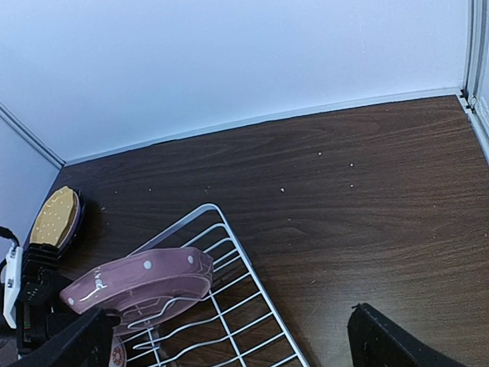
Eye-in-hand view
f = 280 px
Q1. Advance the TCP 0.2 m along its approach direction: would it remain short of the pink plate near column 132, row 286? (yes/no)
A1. No.

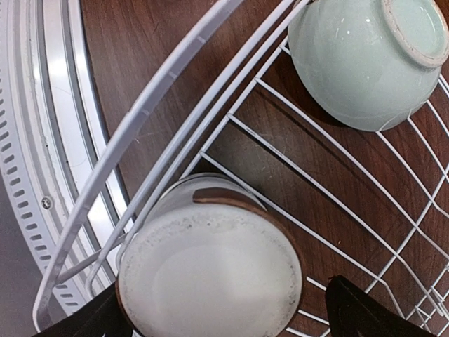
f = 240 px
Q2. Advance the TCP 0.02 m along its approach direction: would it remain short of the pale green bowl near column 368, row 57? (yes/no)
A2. Yes.

